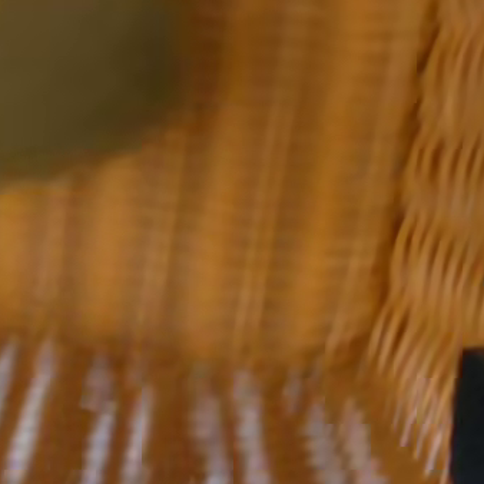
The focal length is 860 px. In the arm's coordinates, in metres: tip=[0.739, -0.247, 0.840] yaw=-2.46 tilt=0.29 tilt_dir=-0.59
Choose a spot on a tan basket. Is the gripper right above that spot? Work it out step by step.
Tan basket: pixel (219, 321)
Spot straight below the gripper: (192, 238)
Gap right in the image ≈ 0.007 m
Gap up in the image ≈ -0.024 m
Image right, in the arm's axes = (cos(yaw), sin(yaw)) = (cos(-2.46), sin(-2.46)) = (-0.777, -0.630)
Image up, in the arm's axes = (-sin(yaw), cos(yaw)) = (0.630, -0.777)
Move = gap right * image right + gap up * image up = 0.007 * (-0.777, -0.630) + (-0.024) * (0.630, -0.777) = (-0.021, 0.014) m
Target = tip + move = (0.739, -0.247) + (-0.021, 0.014) = (0.718, -0.233) m
Distance to move = sqrt((-0.021)^2 + 0.014^2) = 0.025 m
Lined up (within 0.02 m)? 0.025 >= 0.02, so no
